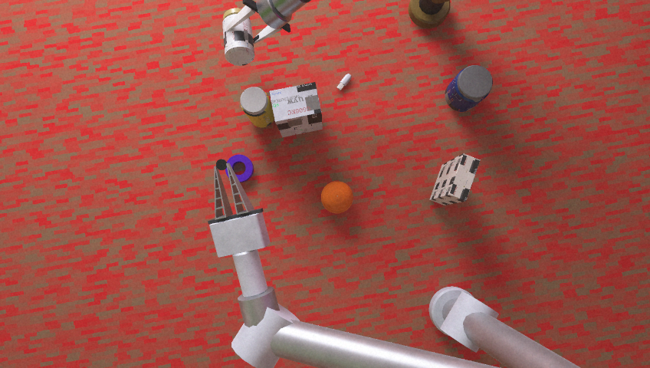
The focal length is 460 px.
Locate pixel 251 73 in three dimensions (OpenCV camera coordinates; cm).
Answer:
(-17.6, -26.4, 110.7)

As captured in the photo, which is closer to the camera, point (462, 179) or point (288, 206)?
point (462, 179)

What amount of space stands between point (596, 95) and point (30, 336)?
143.4 centimetres

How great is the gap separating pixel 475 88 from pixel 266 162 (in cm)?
49.6

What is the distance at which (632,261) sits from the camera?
106.4cm

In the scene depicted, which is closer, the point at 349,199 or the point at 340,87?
the point at 349,199

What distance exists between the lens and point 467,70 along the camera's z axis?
992 millimetres

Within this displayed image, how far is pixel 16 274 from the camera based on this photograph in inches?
41.88

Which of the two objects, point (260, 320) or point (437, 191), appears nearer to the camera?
point (260, 320)

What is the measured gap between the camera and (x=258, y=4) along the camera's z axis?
893 millimetres

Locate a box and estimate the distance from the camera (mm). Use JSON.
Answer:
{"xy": [297, 109], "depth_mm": 935}

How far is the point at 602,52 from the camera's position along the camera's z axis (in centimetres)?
111.0

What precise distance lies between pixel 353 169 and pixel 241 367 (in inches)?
20.43

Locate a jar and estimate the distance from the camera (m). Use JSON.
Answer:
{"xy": [238, 40], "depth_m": 0.938}

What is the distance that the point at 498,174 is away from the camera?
108.3 centimetres

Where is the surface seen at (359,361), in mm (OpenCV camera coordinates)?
(51, 261, 678)

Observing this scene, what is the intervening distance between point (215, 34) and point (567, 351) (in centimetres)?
110.6

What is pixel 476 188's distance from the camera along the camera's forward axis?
1080 mm

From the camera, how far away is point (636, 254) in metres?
1.065
